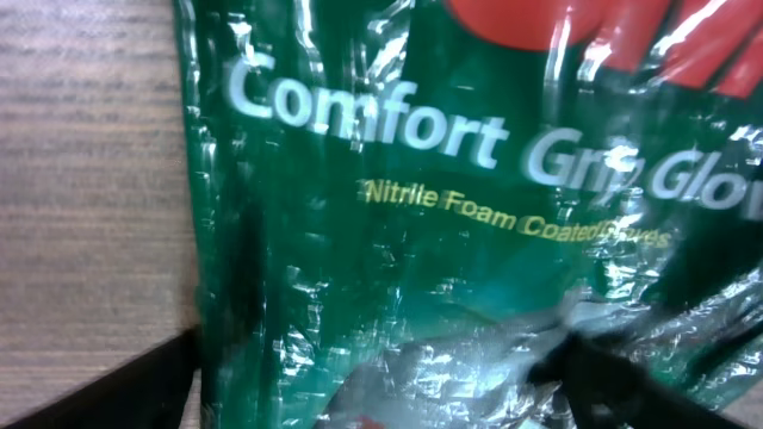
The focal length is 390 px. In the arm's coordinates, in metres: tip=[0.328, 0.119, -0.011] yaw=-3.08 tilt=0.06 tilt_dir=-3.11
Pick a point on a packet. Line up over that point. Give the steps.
Packet: at (475, 161)
Spot straight below the gripper: (377, 354)
Error right in the picture ≈ 0.017 m
Error up in the picture ≈ 0.050 m
Picture right, in the arm's axes = (cos(yaw), sin(yaw)) = (cos(-3.08), sin(-3.08)) = (-0.998, -0.062)
Picture up, in the arm's axes = (-sin(yaw), cos(yaw)) = (0.062, -0.998)
Move = error right × picture right + error up × picture up = 0.017 × (-0.998, -0.062) + 0.050 × (0.062, -0.998) = (-0.014, -0.051) m
Goal = tip + move = (0.328, 0.119) + (-0.014, -0.051) = (0.314, 0.068) m
Distance to move = √((-0.014)² + (-0.051)²) = 0.053 m
Lined up already (within 0.02 m)? 0.053 ≥ 0.02, so no
